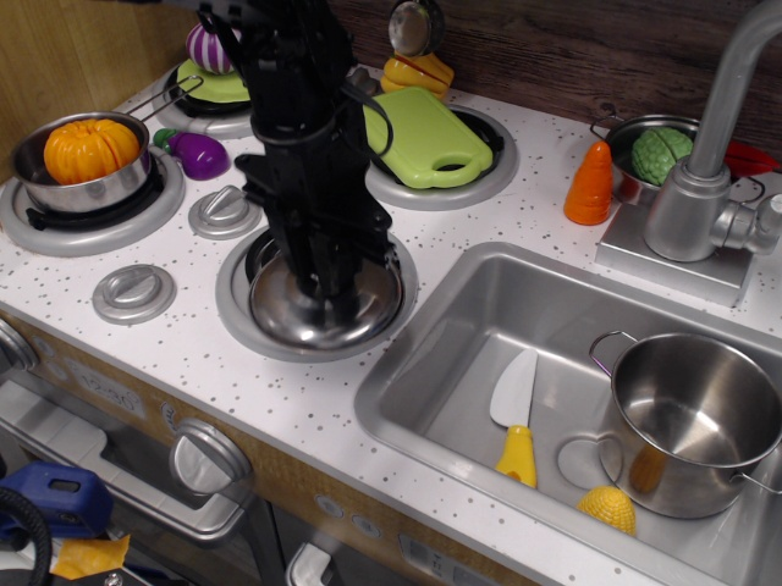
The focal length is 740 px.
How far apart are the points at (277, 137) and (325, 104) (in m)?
0.029
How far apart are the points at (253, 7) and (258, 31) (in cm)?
8.3
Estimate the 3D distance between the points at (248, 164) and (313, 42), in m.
0.109
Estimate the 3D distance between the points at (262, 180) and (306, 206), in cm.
3.4
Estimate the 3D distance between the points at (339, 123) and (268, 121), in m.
0.034
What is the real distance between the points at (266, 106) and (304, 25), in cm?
5.0
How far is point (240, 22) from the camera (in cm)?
29.3
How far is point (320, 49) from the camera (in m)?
0.310
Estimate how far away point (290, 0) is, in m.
0.281
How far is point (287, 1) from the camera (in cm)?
28.0
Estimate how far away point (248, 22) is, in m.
0.291
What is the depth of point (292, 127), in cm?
33.6
